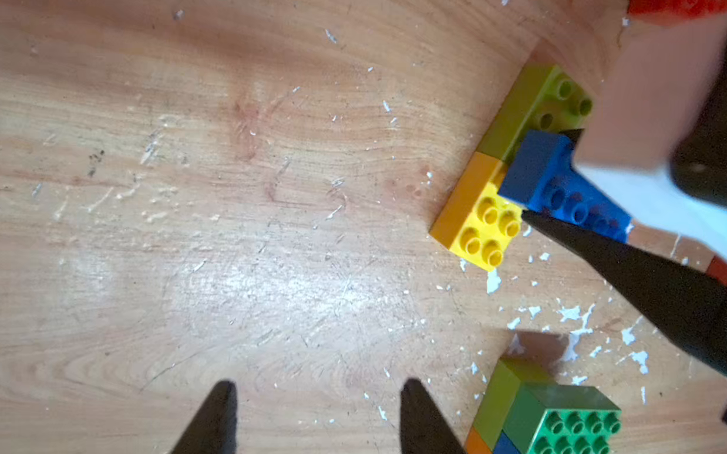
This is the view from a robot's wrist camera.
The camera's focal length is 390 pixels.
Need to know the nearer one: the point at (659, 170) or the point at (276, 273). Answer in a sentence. Between the point at (659, 170) and the point at (276, 273), the one closer to the camera is the point at (659, 170).
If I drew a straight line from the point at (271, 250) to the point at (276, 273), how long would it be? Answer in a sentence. The 3D distance between the point at (271, 250) and the point at (276, 273) comes to 1.2 centimetres.
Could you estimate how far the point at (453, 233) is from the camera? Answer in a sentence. The photo places the point at (453, 233) at a depth of 20.5 centimetres.
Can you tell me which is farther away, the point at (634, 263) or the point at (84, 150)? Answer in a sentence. Of the pair the point at (634, 263) and the point at (84, 150), the one farther out is the point at (634, 263).
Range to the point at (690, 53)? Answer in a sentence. Relative to the camera, the point at (690, 53) sits at a depth of 9.4 centimetres.
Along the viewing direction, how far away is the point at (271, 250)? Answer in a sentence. The point at (271, 250) has a depth from the camera of 18.5 centimetres.
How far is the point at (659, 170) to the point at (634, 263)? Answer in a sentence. The 3D distance between the point at (659, 170) and the point at (634, 263) comes to 9.9 centimetres.
